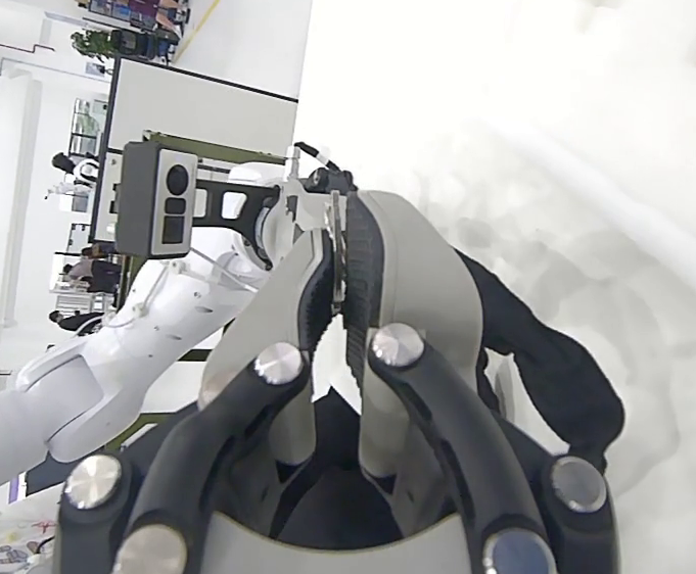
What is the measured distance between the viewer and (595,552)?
0.215 feet

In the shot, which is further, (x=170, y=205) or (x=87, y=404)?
(x=87, y=404)

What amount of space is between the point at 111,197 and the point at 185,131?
376 mm

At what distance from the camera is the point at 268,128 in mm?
2043

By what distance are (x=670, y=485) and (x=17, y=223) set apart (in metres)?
7.236

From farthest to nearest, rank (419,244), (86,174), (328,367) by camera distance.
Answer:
1. (86,174)
2. (328,367)
3. (419,244)

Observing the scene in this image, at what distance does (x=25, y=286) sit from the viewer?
6167mm

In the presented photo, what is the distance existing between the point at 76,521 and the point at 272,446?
0.100ft

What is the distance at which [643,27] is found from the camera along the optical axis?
0.212 meters

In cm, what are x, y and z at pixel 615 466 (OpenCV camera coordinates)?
(14.4, 9.8, 26.9)

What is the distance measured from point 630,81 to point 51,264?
7140 mm

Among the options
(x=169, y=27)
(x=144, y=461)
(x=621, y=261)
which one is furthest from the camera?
(x=169, y=27)

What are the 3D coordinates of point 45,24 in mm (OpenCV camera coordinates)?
(-3783, -3226, 5623)

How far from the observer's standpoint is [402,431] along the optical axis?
0.298 feet

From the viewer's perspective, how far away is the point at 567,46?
0.821ft

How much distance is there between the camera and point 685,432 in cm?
23.6

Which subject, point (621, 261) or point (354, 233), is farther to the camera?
point (621, 261)

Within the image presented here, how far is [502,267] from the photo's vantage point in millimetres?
345

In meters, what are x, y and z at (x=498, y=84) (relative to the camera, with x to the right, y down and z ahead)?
(0.094, -0.128, 0.295)

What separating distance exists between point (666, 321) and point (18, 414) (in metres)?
0.531

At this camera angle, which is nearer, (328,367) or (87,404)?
(87,404)

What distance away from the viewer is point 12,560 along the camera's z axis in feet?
2.286

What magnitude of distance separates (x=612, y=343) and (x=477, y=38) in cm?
24.9
